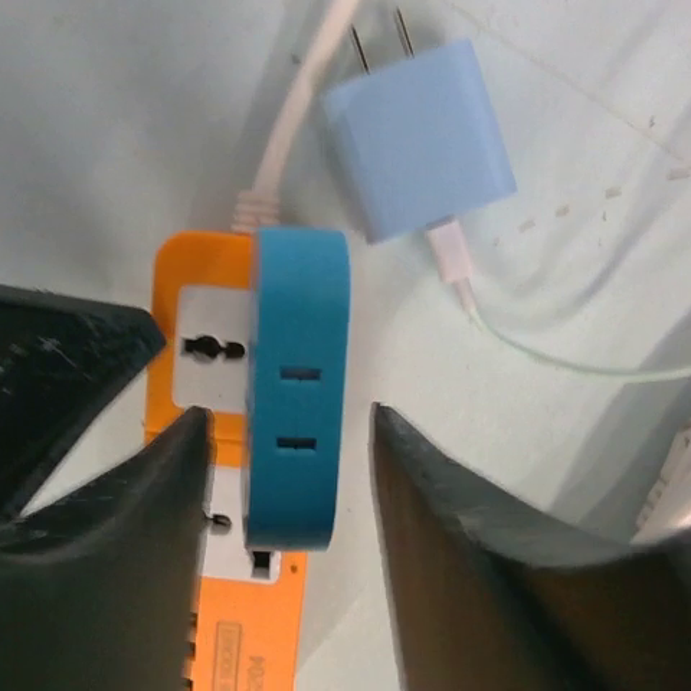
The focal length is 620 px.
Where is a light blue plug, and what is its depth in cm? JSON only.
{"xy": [408, 114], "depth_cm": 15.8}
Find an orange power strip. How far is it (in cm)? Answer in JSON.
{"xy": [248, 622], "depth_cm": 17.9}
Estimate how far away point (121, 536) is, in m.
0.07
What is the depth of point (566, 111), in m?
0.18
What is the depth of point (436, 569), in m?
0.08
